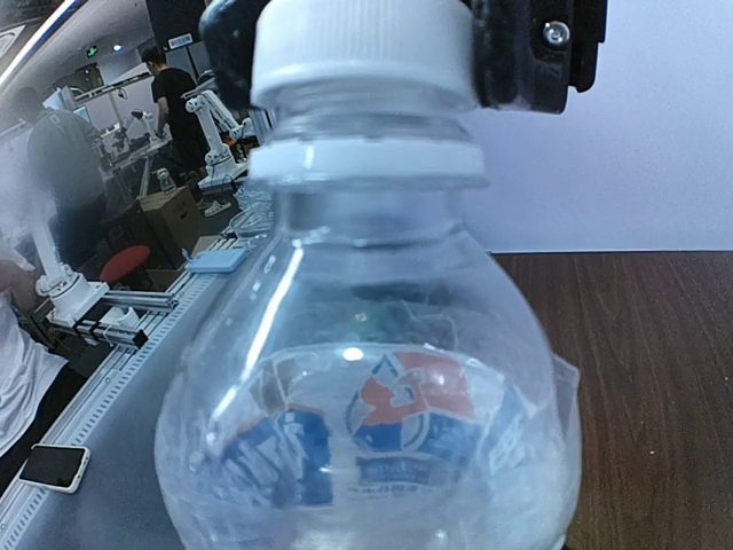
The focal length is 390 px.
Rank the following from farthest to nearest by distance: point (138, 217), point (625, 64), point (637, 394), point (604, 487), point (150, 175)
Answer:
point (150, 175) → point (138, 217) → point (625, 64) → point (637, 394) → point (604, 487)

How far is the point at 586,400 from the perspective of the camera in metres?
0.37

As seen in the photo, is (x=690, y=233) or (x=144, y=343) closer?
(x=690, y=233)

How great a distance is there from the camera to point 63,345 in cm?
76.5

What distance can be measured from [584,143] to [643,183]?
12.8 centimetres

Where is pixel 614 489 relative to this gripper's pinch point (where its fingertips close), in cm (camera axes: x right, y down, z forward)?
(22.8, 15.1, 18.7)

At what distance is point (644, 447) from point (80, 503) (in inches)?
27.47

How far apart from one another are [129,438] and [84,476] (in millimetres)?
101

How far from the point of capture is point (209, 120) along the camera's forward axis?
3.881ft

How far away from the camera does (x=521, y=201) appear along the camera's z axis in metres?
0.61

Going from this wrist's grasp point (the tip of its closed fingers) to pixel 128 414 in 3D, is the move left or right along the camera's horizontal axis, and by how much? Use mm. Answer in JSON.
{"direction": "left", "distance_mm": 382}

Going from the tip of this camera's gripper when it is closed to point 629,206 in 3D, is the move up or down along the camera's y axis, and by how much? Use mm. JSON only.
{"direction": "up", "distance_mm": 165}

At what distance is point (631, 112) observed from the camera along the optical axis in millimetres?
467

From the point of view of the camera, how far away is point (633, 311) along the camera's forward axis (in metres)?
0.45

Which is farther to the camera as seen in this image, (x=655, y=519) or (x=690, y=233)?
(x=690, y=233)

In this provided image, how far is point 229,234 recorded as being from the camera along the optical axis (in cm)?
92.9

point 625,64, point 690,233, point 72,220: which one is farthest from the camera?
point 72,220

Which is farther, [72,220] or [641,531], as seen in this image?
[72,220]

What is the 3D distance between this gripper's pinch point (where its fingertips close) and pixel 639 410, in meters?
0.39

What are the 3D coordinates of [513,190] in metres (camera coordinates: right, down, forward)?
(0.233, -0.135, 0.602)

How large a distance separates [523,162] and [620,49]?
0.24 metres

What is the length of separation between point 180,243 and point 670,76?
279.7 centimetres

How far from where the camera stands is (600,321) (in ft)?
1.49

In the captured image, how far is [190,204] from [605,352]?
3.04m

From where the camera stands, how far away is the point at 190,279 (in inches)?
31.66

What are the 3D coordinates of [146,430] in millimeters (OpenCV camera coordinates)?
(-328, 228, 466)

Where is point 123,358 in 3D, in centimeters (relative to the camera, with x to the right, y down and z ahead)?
(-47.2, 16.2, 62.1)
